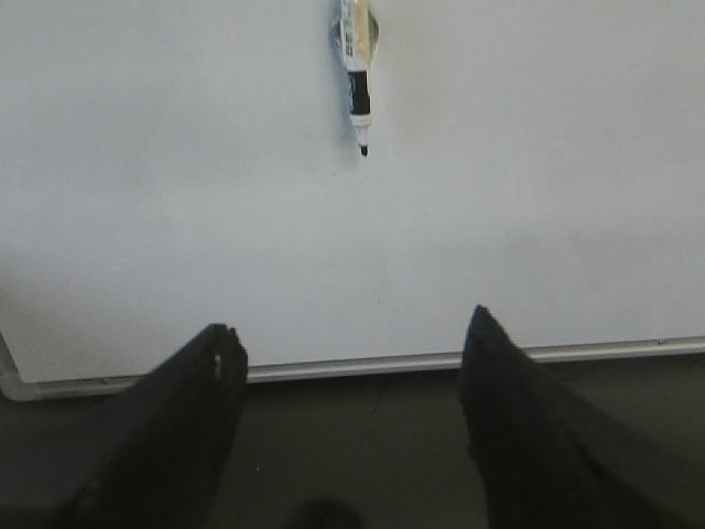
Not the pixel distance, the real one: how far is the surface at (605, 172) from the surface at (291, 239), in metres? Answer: 0.237 metres
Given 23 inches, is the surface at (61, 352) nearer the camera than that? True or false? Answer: true
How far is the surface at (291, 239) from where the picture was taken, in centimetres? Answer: 41.4 centimetres
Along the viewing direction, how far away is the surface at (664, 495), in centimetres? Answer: 6.2 centimetres
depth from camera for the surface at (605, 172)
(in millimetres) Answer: 397 millimetres
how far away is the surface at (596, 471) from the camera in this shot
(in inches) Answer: 2.7 inches
